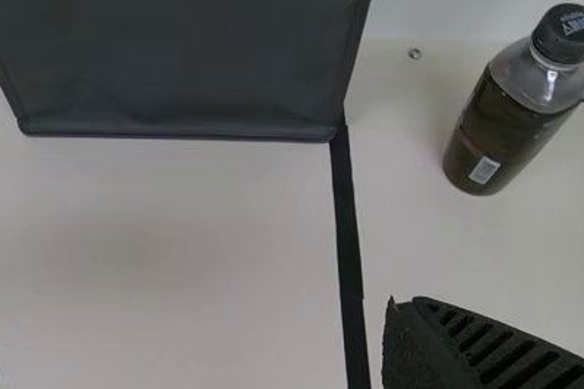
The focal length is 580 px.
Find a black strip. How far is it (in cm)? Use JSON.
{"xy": [341, 177], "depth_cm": 52.1}
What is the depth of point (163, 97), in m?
0.498
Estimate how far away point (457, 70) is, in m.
0.578
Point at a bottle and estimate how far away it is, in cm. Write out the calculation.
Position in the image: (534, 85)
Endpoints: (487, 65), (558, 128)
Size in pixels = sqrt((558 - 487)**2 + (128 - 65)**2) = 95 px
True size ~ 7.0 cm
Distance from the camera = focal length * true size / size in pixels = 580 * 7.0 / 95 = 42.7 cm
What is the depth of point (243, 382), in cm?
44.0
